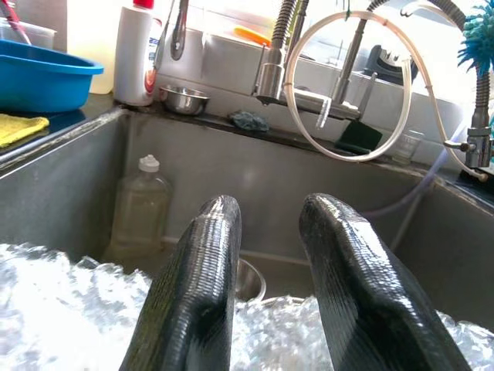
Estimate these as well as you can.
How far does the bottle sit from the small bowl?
190 millimetres.

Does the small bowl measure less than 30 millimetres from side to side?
No.

